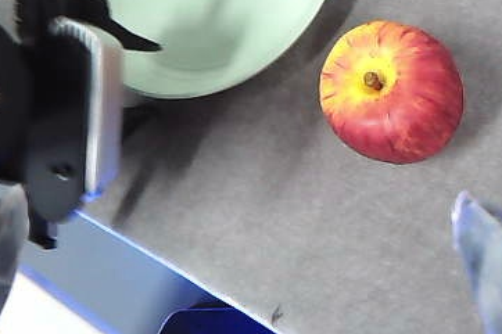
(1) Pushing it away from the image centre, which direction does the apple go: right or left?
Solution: right
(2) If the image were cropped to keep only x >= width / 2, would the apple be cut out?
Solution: no
